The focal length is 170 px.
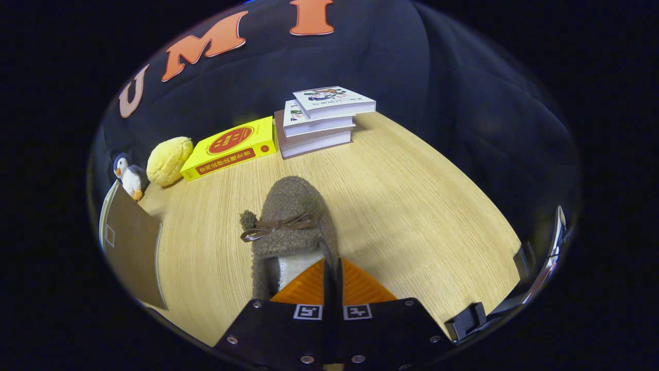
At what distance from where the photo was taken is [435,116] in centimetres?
60.4

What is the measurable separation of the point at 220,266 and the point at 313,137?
32.4 cm

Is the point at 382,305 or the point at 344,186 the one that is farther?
the point at 344,186

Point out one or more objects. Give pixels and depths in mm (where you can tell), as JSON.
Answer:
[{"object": "brown flat panel", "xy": [132, 247]}, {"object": "yellow book", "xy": [231, 147], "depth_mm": 334}, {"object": "small penguin toy", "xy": [129, 176]}, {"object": "yellow plush bun", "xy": [168, 161]}, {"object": "clear storage box", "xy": [553, 242]}, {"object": "brown fuzzy shoe", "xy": [288, 217], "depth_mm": 156}]

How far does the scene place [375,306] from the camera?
64 millimetres

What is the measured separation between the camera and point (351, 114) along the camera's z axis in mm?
336

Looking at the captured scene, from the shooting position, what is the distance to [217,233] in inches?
8.72

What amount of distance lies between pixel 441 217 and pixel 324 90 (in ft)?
1.65

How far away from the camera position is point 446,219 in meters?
0.21

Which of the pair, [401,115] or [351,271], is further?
[401,115]

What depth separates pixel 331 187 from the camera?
0.28 m

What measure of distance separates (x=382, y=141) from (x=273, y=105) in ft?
1.42

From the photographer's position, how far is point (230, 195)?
0.28 metres

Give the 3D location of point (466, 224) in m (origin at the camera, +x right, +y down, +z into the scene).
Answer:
(0.208, 0.058, 0.202)

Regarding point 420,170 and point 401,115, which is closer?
point 420,170

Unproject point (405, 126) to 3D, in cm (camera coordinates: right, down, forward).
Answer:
(34.7, -36.9, 71.7)

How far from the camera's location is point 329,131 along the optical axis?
13.60 inches

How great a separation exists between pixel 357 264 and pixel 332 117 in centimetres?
31.5
